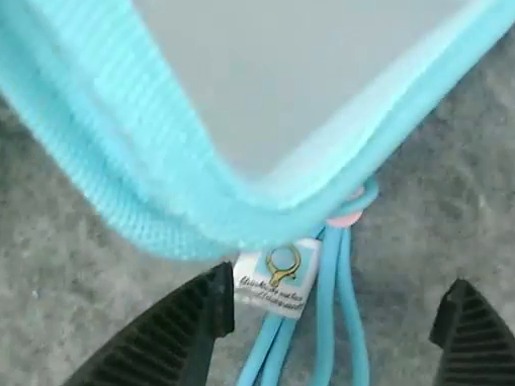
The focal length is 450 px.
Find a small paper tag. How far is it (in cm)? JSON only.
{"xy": [274, 280], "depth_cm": 16.7}
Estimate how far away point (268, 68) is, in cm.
16.9
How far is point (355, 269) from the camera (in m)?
0.176
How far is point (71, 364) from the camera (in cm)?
16.2
